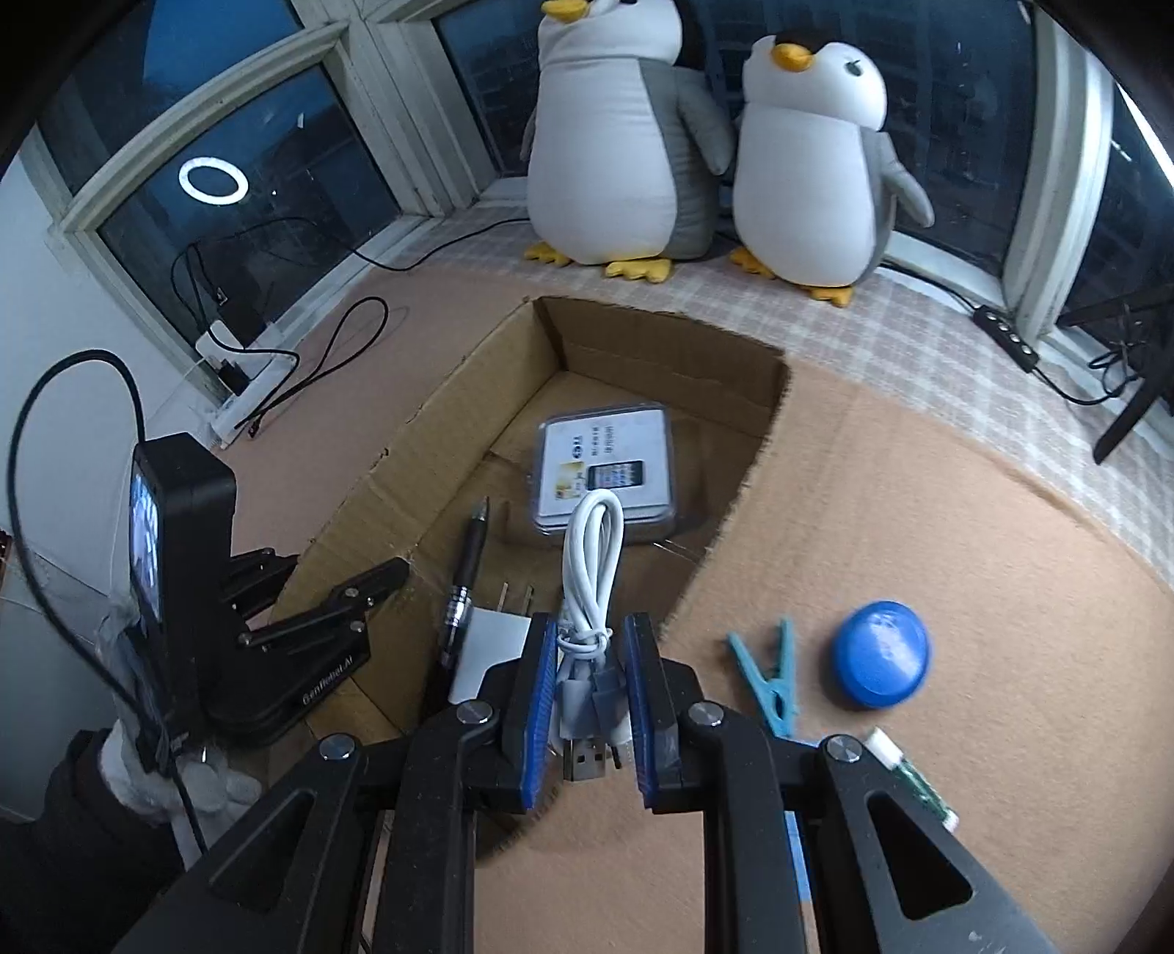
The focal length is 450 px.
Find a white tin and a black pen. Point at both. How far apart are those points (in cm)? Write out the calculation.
White tin: at (606, 467), depth ≈ 22.0 cm
Black pen: at (464, 573), depth ≈ 22.8 cm
Difference across the image ≈ 9.1 cm
Depth difference = 22.8 - 22.0 = 0.8 cm
Total distance = sqrt(difference across the image^2 + depth difference^2) = sqrt(9.1^2 + 0.8^2) = 9.1 cm
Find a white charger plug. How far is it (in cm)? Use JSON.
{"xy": [489, 646], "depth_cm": 19.1}
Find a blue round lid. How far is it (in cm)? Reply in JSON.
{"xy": [881, 654], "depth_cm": 16.2}
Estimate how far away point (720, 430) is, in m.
0.25
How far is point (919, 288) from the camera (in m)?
0.28
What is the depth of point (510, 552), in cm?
24.5
